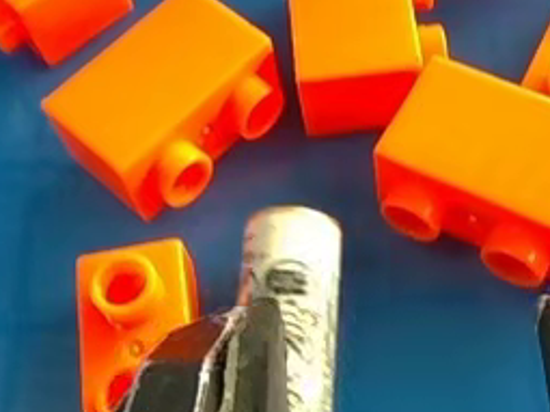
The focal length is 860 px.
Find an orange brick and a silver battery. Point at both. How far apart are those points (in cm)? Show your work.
Orange brick: at (486, 162), depth ≈ 11.5 cm
Silver battery: at (290, 264), depth ≈ 10.7 cm
Difference in the image plane ≈ 3.0 cm
Depth difference = 11.5 − 10.7 = 0.8 cm
Distance = √(difference in the image plane² + depth difference²) = √(3.0² + 0.8²) = 3.1 cm
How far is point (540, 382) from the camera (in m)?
0.115
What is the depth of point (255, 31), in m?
0.131
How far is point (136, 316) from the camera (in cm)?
11.4
